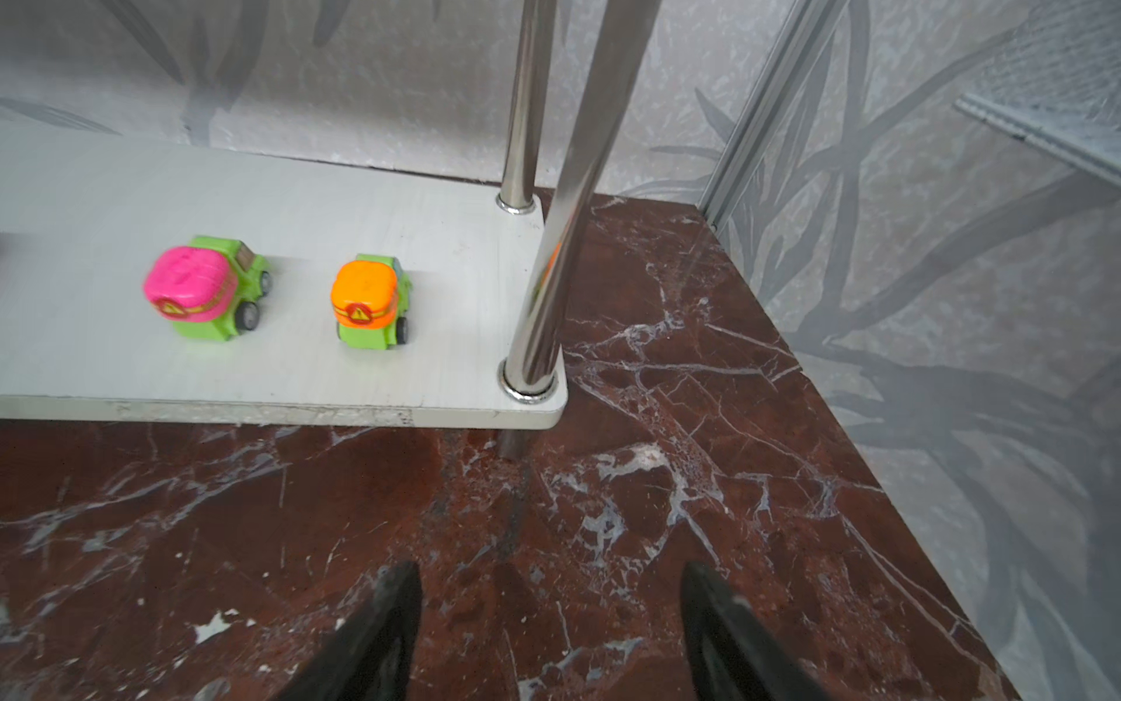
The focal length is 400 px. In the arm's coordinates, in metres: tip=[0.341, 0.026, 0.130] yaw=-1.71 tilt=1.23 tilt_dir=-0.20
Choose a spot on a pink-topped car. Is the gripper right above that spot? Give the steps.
Pink-topped car: pixel (203, 288)
Where the gripper would land: (498, 663)
Gap right in the picture ≈ -0.135 m
Gap up in the picture ≈ 0.102 m
Picture right, in the arm's axes = (cos(yaw), sin(yaw)) = (cos(-1.71), sin(-1.71)) = (-0.139, -0.990)
Picture up, in the arm's axes = (-sin(yaw), cos(yaw)) = (0.990, -0.139)
Move = gap right × picture right + gap up × picture up = -0.135 × (-0.139, -0.990) + 0.102 × (0.990, -0.139) = (0.120, 0.119) m
Target = tip + move = (0.341, 0.026) + (0.120, 0.119) = (0.461, 0.145) m
Length of the move = √(0.120² + 0.119²) = 0.169 m
Lined up (within 0.02 m)? 0.169 ≥ 0.02, so no
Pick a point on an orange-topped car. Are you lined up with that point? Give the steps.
Orange-topped car: pixel (369, 304)
Where the gripper would land: (498, 663)
Gap right in the picture ≈ -0.070 m
Gap up in the picture ≈ 0.102 m
Picture right, in the arm's axes = (cos(yaw), sin(yaw)) = (cos(-1.71), sin(-1.71)) = (-0.139, -0.990)
Picture up, in the arm's axes = (-sin(yaw), cos(yaw)) = (0.990, -0.139)
Move = gap right × picture right + gap up × picture up = -0.070 × (-0.139, -0.990) + 0.102 × (0.990, -0.139) = (0.111, 0.055) m
Target = tip + move = (0.341, 0.026) + (0.111, 0.055) = (0.452, 0.081) m
Length of the move = √(0.111² + 0.055²) = 0.124 m
Lined up (within 0.02 m)? 0.124 ≥ 0.02, so no
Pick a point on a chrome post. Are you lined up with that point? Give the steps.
Chrome post: pixel (570, 200)
Where the gripper would land: (498, 663)
Gap right in the picture ≈ 0.003 m
Gap up in the picture ≈ 0.094 m
Picture right, in the arm's axes = (cos(yaw), sin(yaw)) = (cos(-1.71), sin(-1.71)) = (-0.139, -0.990)
Picture up, in the arm's axes = (-sin(yaw), cos(yaw)) = (0.990, -0.139)
Move = gap right × picture right + gap up × picture up = 0.003 × (-0.139, -0.990) + 0.094 × (0.990, -0.139) = (0.093, -0.016) m
Target = tip + move = (0.341, 0.026) + (0.093, -0.016) = (0.434, 0.010) m
Length of the move = √(0.093² + (-0.016)²) = 0.094 m
Lined up (within 0.02 m)? 0.094 ≥ 0.02, so no
